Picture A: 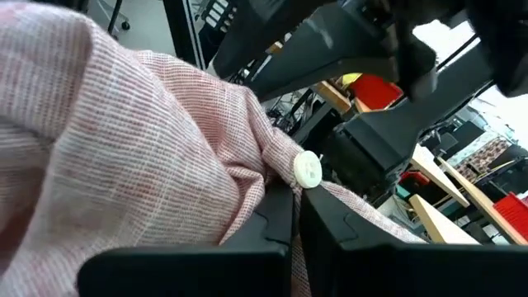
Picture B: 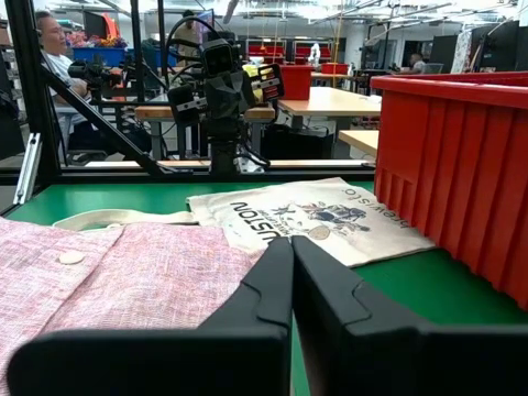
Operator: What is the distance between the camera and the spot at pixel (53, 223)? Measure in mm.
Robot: 531 millimetres
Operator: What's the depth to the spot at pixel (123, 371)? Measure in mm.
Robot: 36 millimetres
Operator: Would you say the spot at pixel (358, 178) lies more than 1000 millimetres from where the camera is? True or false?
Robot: false
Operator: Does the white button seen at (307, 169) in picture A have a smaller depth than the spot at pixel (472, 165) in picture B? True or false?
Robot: true
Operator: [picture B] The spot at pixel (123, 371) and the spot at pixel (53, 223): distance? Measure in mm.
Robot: 583 millimetres
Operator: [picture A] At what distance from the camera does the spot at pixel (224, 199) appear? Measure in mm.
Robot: 92 millimetres
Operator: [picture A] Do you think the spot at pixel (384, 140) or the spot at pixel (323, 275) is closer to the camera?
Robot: the spot at pixel (323, 275)
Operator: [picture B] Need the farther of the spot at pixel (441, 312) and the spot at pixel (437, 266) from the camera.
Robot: the spot at pixel (437, 266)
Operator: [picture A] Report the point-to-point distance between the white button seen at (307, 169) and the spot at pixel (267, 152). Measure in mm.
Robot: 15 millimetres
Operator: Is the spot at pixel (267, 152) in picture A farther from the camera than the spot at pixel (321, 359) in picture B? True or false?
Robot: true
